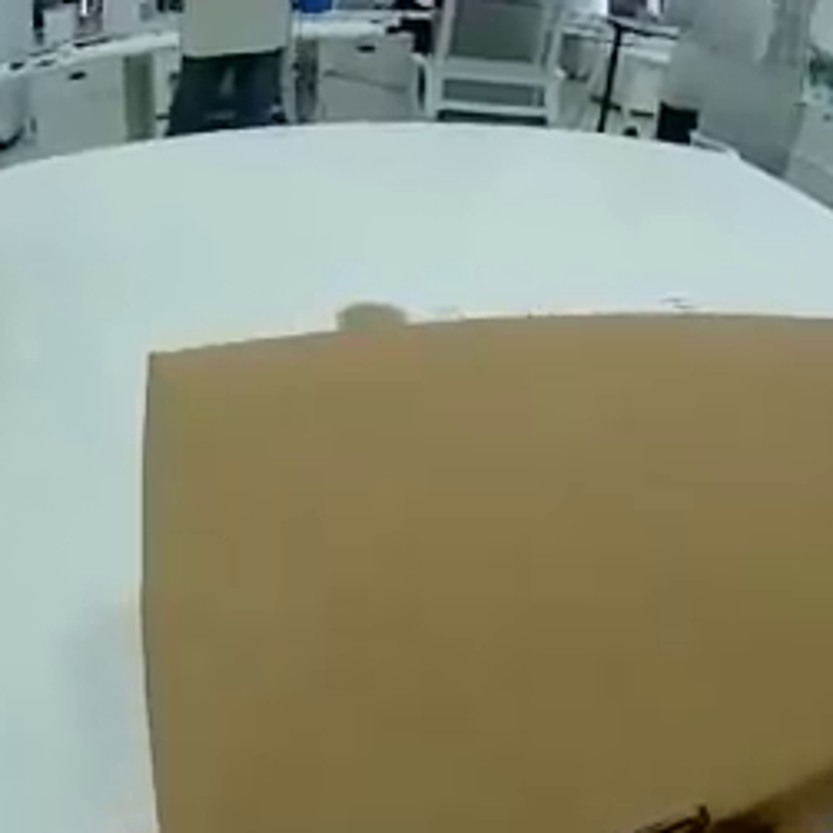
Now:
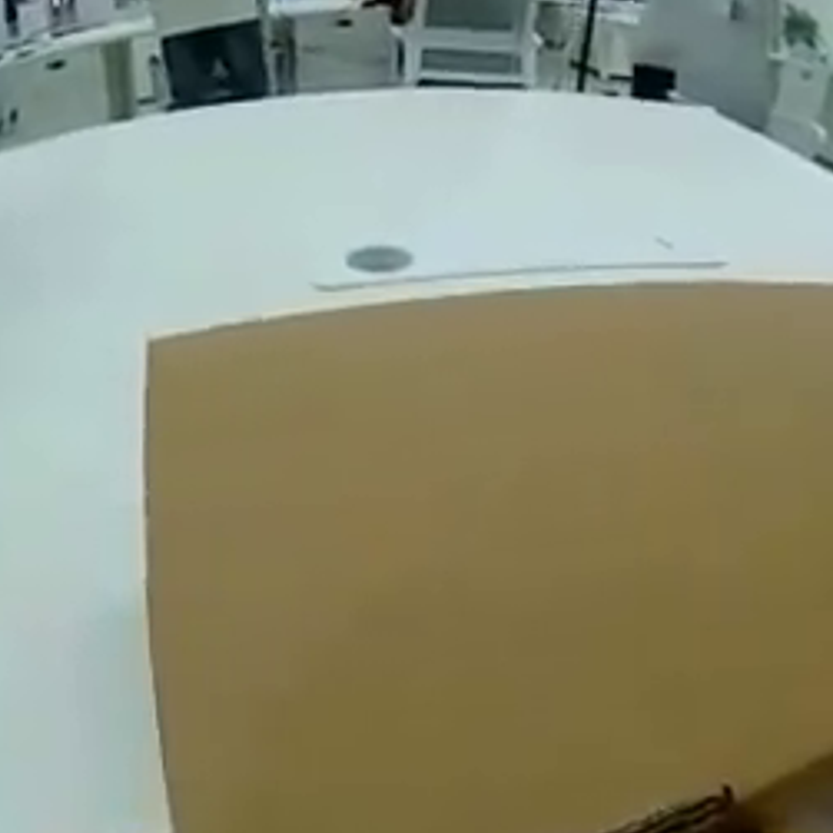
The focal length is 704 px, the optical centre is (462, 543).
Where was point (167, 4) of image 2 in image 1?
[195, 27]
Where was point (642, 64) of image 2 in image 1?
[667, 104]
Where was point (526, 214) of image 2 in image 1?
[542, 263]
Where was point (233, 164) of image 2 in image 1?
[238, 194]
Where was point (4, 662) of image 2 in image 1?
out of view
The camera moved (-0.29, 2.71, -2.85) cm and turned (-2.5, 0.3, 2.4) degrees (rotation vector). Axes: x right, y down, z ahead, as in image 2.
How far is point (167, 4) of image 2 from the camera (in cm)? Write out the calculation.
In image 1: (195, 27)
Lens distortion: too large to triangulate
Depth ≈ 170.2 cm
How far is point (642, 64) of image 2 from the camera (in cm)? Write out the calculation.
In image 1: (667, 104)
Lens distortion: too large to triangulate
Depth ≈ 224.3 cm
